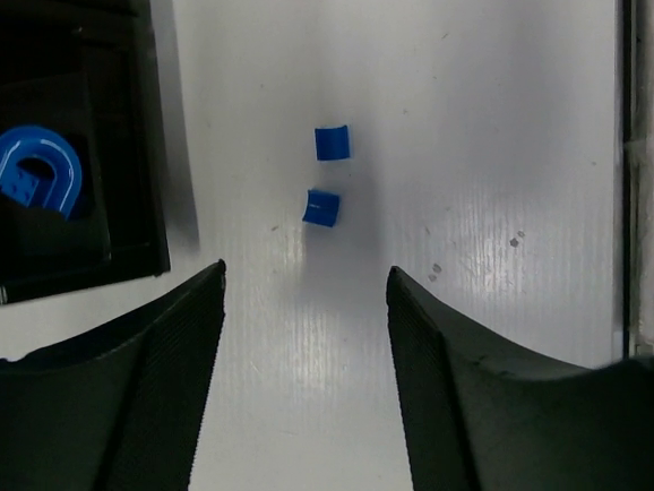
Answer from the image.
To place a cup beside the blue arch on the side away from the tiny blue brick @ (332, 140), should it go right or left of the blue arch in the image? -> left
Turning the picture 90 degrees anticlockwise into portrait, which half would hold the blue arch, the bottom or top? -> bottom
